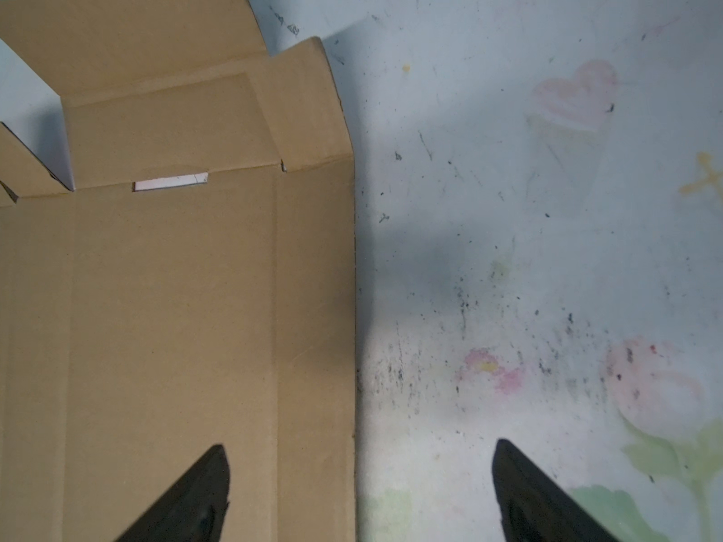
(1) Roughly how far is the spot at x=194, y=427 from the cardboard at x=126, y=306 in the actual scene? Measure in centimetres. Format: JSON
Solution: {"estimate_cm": 8.9}
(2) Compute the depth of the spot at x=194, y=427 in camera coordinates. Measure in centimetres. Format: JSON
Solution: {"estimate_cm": 18.0}
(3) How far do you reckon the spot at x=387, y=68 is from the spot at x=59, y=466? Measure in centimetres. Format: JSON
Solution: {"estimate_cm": 31.9}
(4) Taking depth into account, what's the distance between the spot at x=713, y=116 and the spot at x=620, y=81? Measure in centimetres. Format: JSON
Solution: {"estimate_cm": 4.0}
